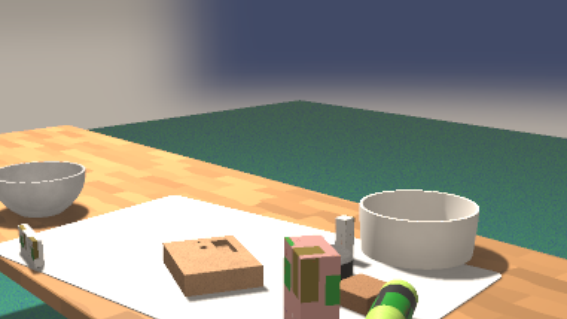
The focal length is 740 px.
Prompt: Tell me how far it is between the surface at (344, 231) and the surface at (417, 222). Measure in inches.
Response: 4.2 inches.

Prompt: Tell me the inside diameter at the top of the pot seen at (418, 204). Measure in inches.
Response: 6.6 inches.

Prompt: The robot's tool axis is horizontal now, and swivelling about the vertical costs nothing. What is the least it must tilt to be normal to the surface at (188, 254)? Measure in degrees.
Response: 90°.

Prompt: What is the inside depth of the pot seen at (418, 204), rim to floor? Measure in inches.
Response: 2.8 inches.

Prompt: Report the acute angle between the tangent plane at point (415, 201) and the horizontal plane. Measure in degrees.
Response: 87°.

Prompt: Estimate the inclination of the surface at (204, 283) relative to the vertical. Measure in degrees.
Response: 0°.

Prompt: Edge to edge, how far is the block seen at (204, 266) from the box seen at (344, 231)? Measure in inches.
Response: 5.5 inches.

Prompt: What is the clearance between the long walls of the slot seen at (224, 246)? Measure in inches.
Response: 1.0 inches.

